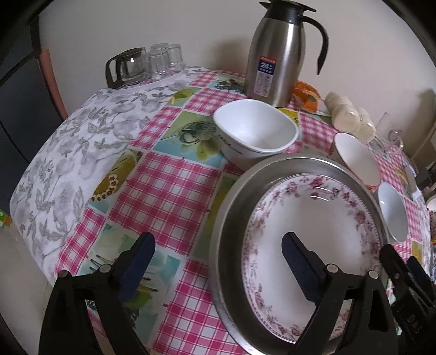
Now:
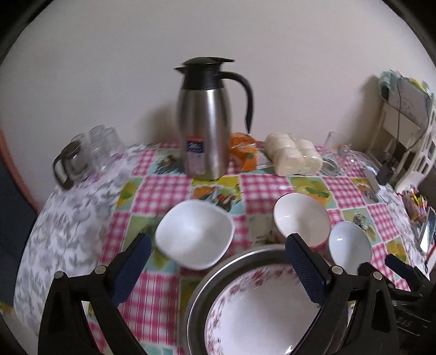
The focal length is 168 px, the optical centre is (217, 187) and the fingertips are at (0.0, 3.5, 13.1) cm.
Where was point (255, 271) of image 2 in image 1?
[315, 177]
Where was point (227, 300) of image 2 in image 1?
[280, 199]
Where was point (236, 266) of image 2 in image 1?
[298, 166]
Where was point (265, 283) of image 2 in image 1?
[319, 200]
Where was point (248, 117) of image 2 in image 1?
[320, 60]
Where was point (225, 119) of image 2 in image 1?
[298, 56]
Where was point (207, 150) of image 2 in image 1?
[276, 75]
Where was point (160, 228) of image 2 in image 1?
[219, 112]
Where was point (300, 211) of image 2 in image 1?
[357, 155]
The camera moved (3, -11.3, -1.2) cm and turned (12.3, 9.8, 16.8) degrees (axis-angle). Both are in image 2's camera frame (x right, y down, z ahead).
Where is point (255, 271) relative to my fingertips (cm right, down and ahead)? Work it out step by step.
Match in image 1: (315, 177)
Lens distortion: too large to triangulate
Estimated depth ≈ 19.8 cm
Right of the camera ≈ 5.0 cm
Down from the camera ≈ 11.0 cm
From the fingertips = (right, down, depth) − fingertips = (5.0, 11.0, 19.8) − (0.0, 3.5, 13.1) = (5.0, 7.5, 6.7) cm
Would closing now pinch that exact spot? no
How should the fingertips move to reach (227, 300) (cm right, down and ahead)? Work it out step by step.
Match in image 1: (280, 199)
Lens distortion: too large to triangulate
Estimated depth ≈ 18.1 cm
Right of the camera ≈ 1.3 cm
Down from the camera ≈ 14.5 cm
From the fingertips = (right, down, depth) − fingertips = (1.3, 14.5, 18.1) − (0.0, 3.5, 13.1) = (1.3, 11.0, 5.0) cm
Would closing now pinch that exact spot? no
